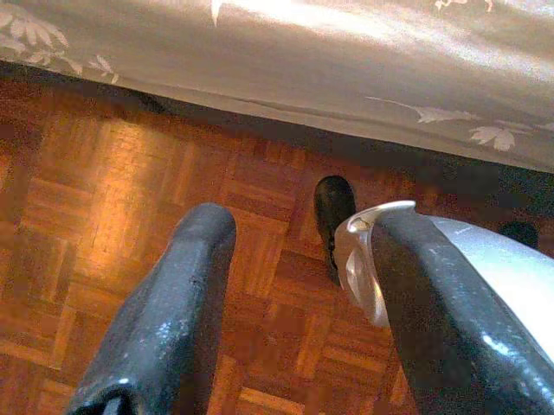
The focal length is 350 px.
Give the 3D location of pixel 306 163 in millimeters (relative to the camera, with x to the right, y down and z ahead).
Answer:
(52, -85, 663)

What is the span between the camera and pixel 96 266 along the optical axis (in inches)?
27.23

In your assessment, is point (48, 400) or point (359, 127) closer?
point (359, 127)

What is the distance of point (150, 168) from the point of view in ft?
2.219

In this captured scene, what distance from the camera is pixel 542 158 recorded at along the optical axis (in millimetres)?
335

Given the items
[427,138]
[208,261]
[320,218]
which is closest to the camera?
[208,261]

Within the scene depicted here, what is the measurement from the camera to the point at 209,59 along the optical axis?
291mm

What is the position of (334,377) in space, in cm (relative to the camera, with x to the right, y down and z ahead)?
(10.8, 33.2, 68.2)

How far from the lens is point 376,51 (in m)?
0.244

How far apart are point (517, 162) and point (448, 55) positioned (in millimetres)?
183

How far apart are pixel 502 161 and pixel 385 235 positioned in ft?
1.108

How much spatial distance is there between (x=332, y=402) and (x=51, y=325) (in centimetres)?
59.0

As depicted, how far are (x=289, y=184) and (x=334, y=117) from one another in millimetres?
328

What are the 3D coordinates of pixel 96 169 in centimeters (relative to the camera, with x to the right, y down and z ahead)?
(-36.1, -7.7, 68.2)

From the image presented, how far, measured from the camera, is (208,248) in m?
0.075

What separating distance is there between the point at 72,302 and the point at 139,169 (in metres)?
0.306

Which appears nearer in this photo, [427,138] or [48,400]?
[427,138]

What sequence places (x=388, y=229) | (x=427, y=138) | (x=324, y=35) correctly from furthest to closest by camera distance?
(x=427, y=138) → (x=324, y=35) → (x=388, y=229)

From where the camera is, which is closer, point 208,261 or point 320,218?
point 208,261

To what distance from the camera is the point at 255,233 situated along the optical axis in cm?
67.6

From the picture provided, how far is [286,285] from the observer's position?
2.230ft

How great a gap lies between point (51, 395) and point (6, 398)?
9.4cm

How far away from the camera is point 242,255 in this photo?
681 millimetres
